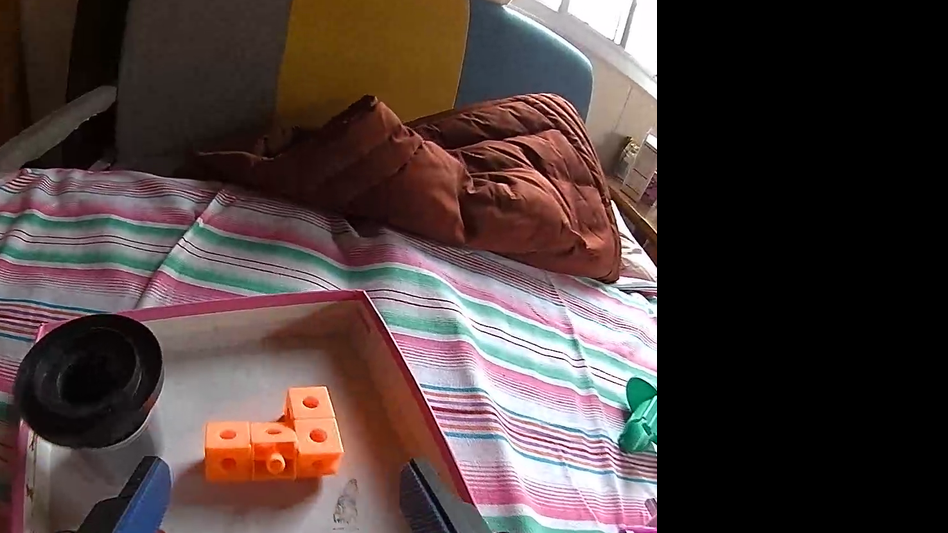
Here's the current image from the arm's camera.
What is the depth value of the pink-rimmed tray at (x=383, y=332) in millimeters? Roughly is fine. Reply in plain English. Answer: It's roughly 210 millimetres from the lens.
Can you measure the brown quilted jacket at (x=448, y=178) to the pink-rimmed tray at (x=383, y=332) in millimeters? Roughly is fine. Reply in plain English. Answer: About 200 millimetres apart.
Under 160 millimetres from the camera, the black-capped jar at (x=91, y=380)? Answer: Yes
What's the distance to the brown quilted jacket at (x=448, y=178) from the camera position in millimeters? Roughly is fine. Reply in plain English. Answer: It's roughly 349 millimetres from the lens.
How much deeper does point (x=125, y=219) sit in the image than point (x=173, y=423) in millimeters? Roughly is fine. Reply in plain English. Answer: 130 millimetres.
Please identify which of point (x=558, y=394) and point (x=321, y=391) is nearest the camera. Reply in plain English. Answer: Point (x=321, y=391).
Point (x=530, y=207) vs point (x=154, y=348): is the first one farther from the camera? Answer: Yes
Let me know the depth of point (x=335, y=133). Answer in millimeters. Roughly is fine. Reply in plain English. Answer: About 320 millimetres from the camera.
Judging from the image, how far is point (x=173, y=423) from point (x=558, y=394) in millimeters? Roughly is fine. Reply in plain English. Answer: That's roughly 267 millimetres.
